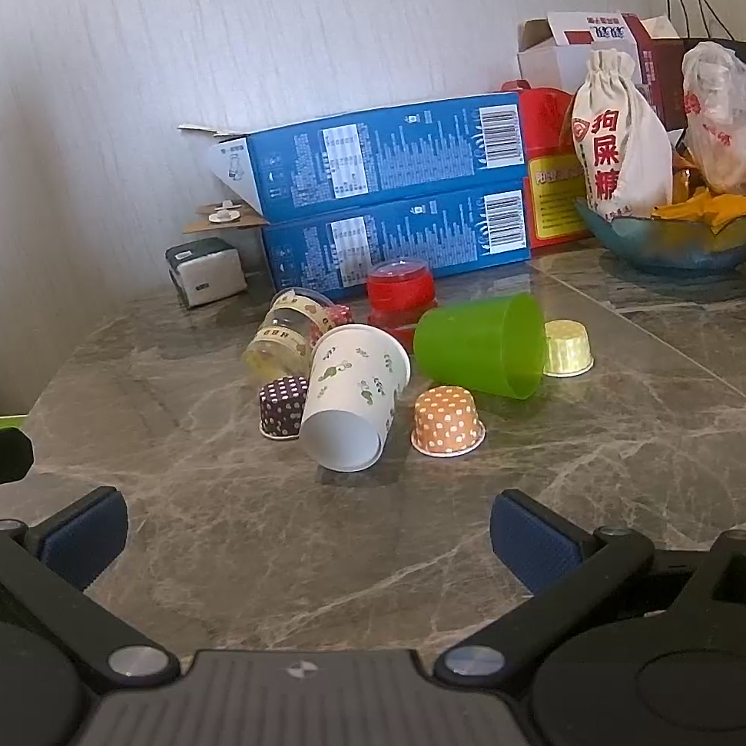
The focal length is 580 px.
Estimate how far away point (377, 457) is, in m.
0.345
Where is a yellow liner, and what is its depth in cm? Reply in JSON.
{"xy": [568, 349], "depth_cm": 39.6}
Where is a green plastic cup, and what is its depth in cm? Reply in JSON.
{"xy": [482, 346], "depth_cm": 36.9}
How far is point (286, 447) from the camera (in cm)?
39.8
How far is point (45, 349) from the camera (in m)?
0.888
